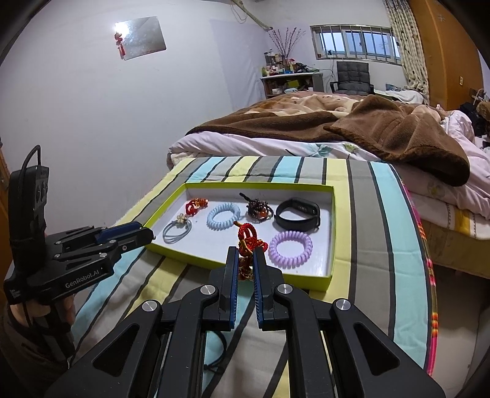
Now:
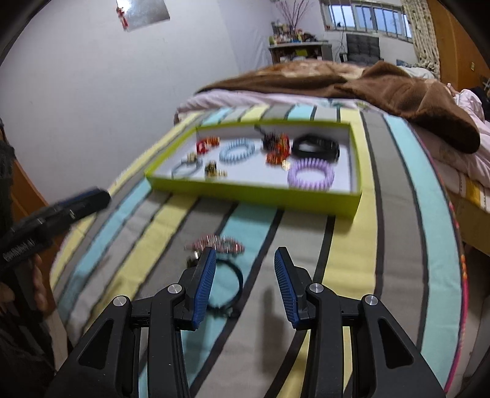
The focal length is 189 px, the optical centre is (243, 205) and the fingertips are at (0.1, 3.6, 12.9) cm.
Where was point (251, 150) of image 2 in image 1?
[237, 216]
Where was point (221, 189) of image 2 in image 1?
[206, 261]
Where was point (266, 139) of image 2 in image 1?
[251, 206]
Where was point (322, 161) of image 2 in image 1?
[302, 232]
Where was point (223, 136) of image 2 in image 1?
[211, 195]
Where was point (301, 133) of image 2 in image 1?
[284, 198]
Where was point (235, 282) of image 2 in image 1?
[220, 345]
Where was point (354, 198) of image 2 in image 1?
[325, 279]
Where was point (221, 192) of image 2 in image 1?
[207, 264]
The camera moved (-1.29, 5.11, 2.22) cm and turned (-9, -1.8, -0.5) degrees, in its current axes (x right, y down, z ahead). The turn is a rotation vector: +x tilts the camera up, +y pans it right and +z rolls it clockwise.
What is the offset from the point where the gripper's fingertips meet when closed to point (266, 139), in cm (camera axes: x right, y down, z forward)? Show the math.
Same point in image 1: (251, 206)
Lens distortion: too large to triangulate
Estimated depth ≈ 25.6 cm
Right of the camera ≈ 3.3 cm
Down from the camera ≈ -9.4 cm
Offset = (right, down, depth) - fingertips = (3.3, -9.4, 25.6) - (0.1, 3.6, 12.9) = (3.2, -13.0, 12.7) cm
Would the fingertips close on that exact spot? no
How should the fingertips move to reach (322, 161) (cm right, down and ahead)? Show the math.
Same point in image 1: (302, 232)
Lens distortion: too large to triangulate
Estimated depth ≈ 21.0 cm
Right of the camera ≈ 9.5 cm
Down from the camera ≈ -5.3 cm
Offset = (right, down, depth) - fingertips = (9.5, -5.3, 21.0) - (0.1, 3.6, 12.9) = (9.4, -8.9, 8.1) cm
Would the fingertips close on that exact spot? no
